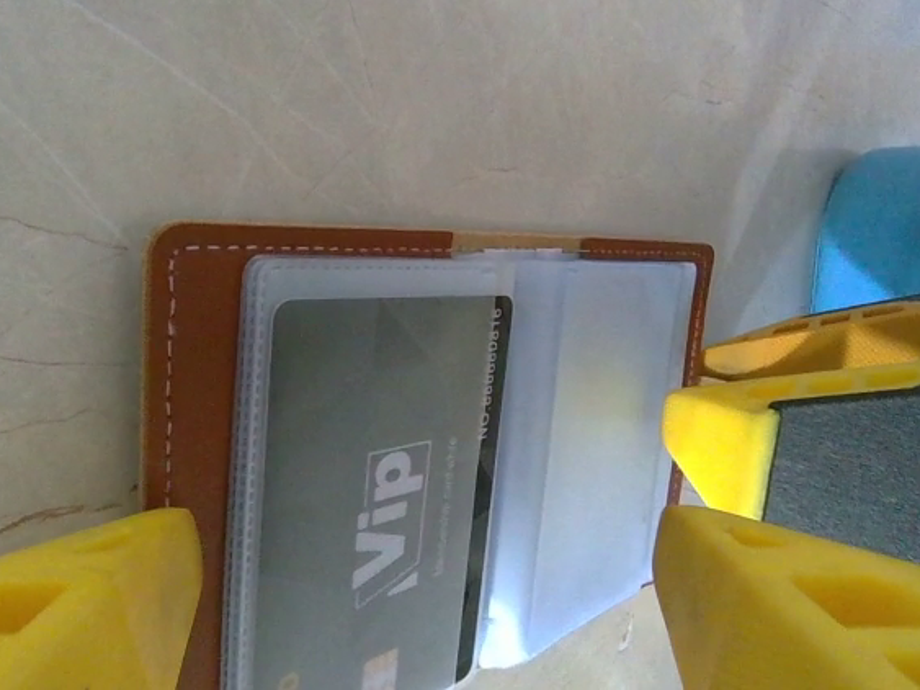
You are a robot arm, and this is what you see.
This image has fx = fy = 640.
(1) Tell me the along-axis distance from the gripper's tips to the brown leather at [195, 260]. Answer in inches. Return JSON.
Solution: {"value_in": 0.8}
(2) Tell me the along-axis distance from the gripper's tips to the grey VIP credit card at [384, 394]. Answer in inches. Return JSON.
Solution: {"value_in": 1.2}
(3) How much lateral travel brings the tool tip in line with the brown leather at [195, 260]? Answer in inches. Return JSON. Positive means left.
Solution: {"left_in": 1.3}
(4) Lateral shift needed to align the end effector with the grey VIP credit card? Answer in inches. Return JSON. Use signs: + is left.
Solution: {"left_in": 0.3}
